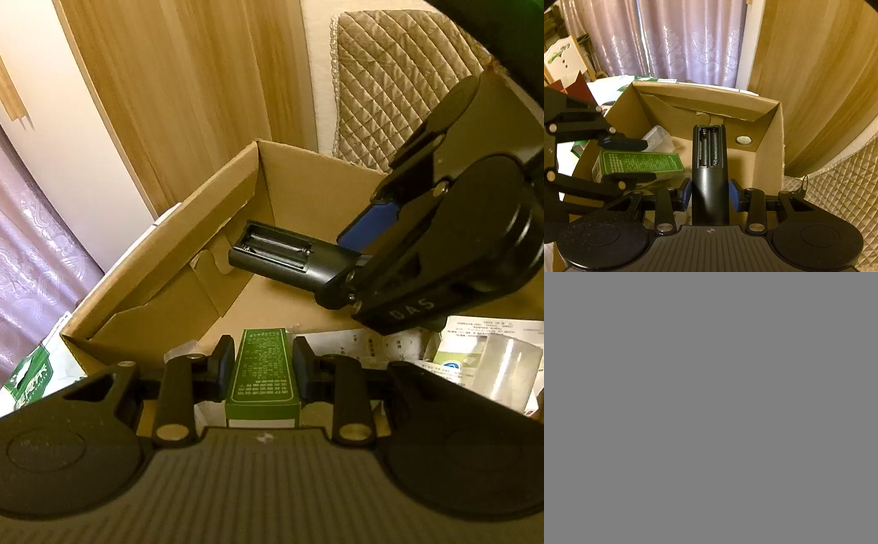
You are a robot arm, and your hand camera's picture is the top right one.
Distance from camera to the green carton located at (638, 164): does it exceed 10 cm? Yes or no? -> Yes
Not the pixel distance, the real one: how far is the green carton located at (638, 164) from the box located at (769, 146), in centimetres? -> 15.0
What's the depth to the point at (823, 85), in centimetres? -> 29.9
Estimate depth: the point at (695, 170). Answer in centimetres. -> 14.2
how far away is the black remote control located at (710, 167) from the camera in this shot
Answer in centimetres. -> 13.9
In this photo, does the box located at (769, 146) lie less than 30 cm from the point the shot was taken from? Yes or no? -> Yes
What is the depth value of the point at (662, 69), in centimetres? -> 124.9
